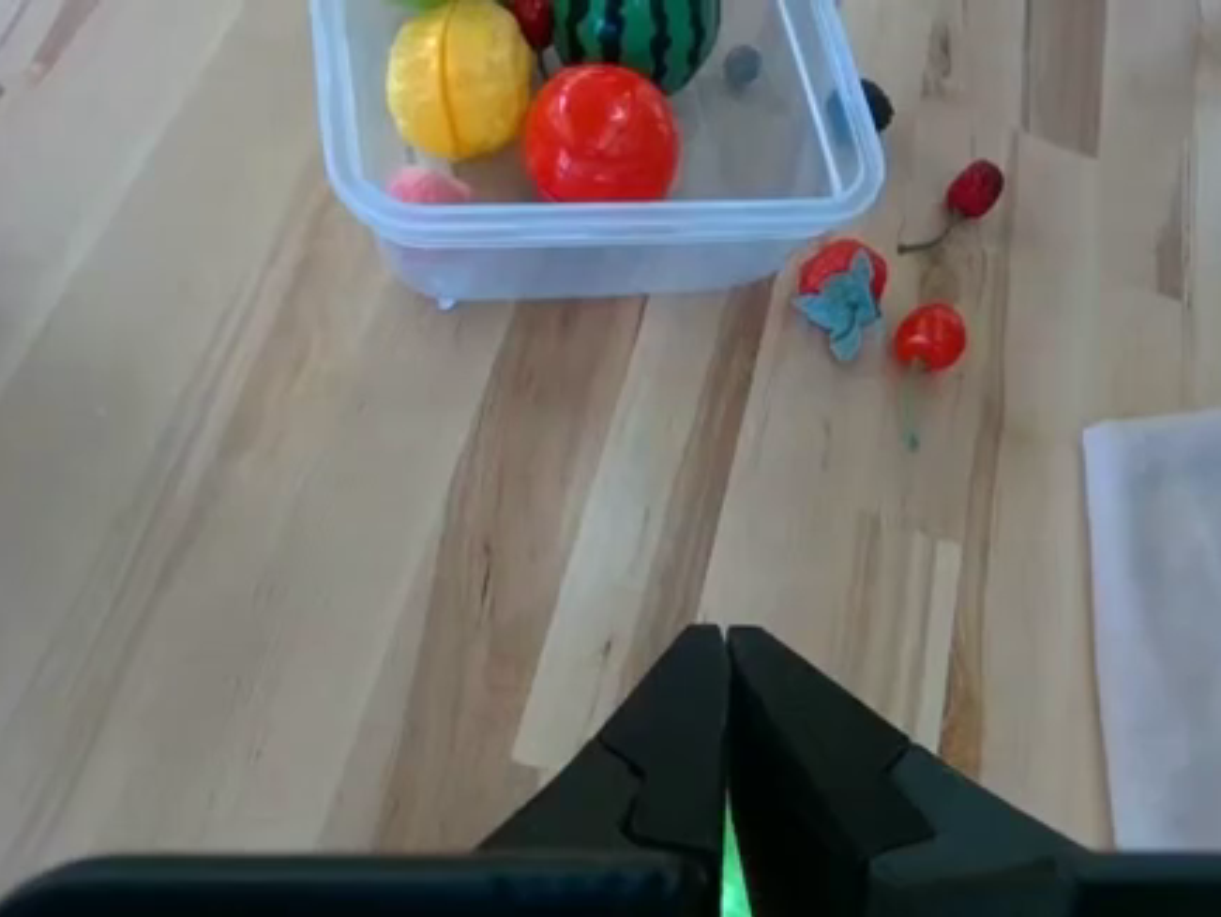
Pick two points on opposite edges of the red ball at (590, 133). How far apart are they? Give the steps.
Real size ~ 5.2 cm
Opposite edges: (524, 133), (676, 133)
Size in the image = 676 - 524 = 152 px
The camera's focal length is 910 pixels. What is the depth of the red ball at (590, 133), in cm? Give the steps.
Depth = focal length * real size / size in the image = 910 * 5.2 / 152 = 31.1 cm
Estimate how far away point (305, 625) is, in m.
0.262
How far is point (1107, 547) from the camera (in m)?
0.331
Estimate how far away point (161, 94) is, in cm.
31.2
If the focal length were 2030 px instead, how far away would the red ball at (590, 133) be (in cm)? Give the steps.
Depth = focal length * real size / size in the image = 2030 * 5.2 / 152 = 69.4 cm
